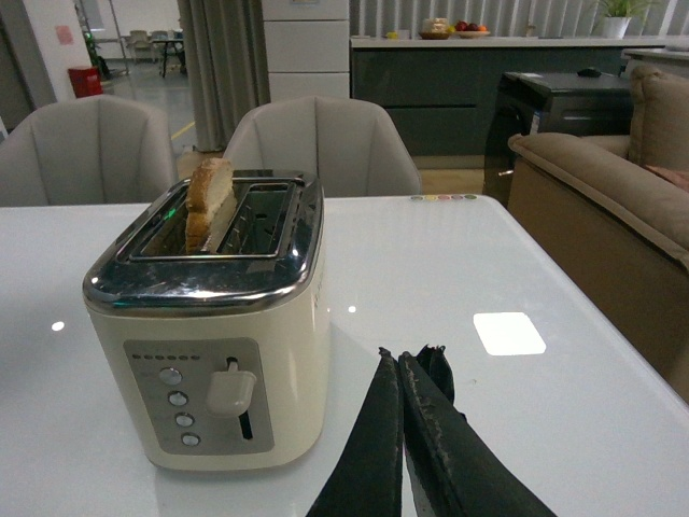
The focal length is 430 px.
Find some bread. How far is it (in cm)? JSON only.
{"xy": [211, 199], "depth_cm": 33.7}
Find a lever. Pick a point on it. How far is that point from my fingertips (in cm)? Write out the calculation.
Where the fingertips would meet: pixel (379, 359), depth ≈ 10.0 cm
Lever: pixel (228, 399), depth ≈ 24.6 cm
Ahead = object depth - fingertip depth = 24.6 - 10.0 = 14.6 cm
Right of the fingertips ≈ -7.5 cm
Down from the fingertips ≈ 5.5 cm
Total distance = √(ahead² + right² + down²) = √(14.6² + (-7.5)² + 5.5²) = 17.3 cm
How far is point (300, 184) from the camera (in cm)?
42.2
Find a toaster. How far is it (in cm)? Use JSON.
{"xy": [213, 338], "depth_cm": 25.2}
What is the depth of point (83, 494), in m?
0.341
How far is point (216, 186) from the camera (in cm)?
34.8
